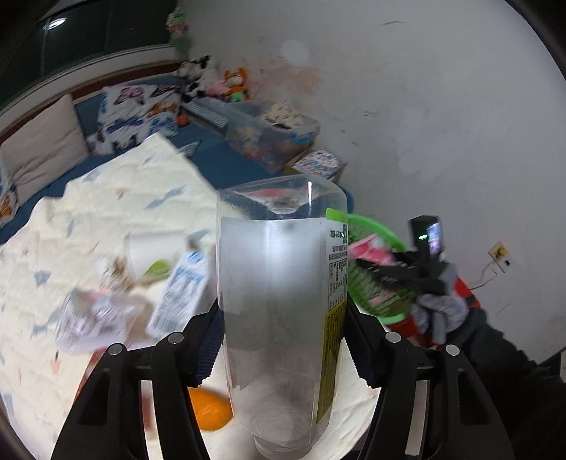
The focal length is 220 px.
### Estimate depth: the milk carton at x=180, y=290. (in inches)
Maybe 8.3 in.

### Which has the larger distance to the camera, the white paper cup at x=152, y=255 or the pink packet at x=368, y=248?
Probably the pink packet.

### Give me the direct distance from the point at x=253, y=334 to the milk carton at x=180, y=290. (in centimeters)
About 15.5 cm.

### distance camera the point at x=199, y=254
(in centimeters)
24.6 cm or so.

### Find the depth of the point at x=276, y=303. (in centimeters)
8.6 cm, roughly.

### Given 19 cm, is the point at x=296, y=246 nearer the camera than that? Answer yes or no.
Yes

